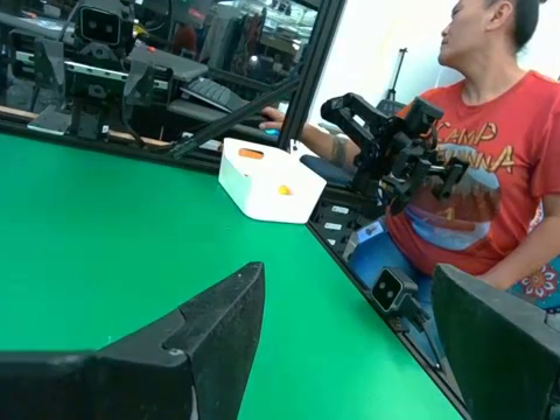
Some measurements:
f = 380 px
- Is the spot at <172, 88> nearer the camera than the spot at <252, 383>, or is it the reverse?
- the spot at <252, 383>
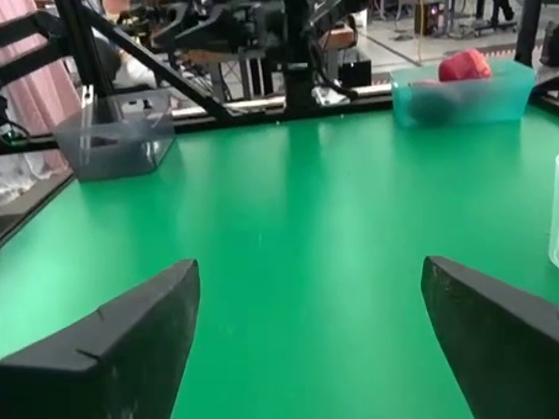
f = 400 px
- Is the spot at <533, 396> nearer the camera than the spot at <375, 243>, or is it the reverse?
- the spot at <533, 396>
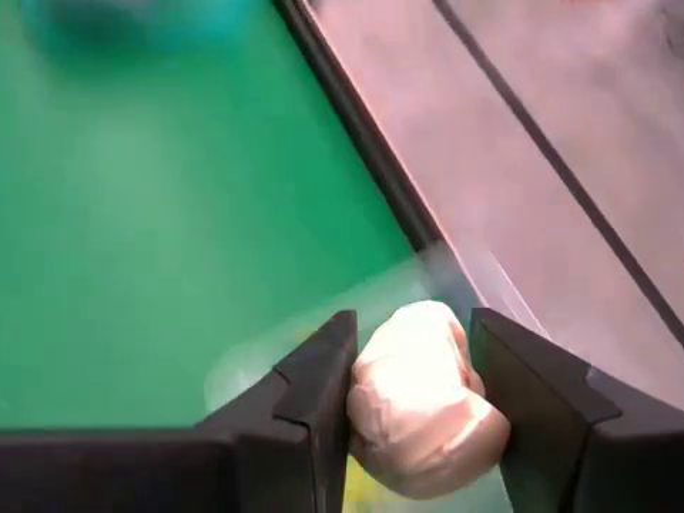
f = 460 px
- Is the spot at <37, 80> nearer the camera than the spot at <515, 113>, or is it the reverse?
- the spot at <37, 80>
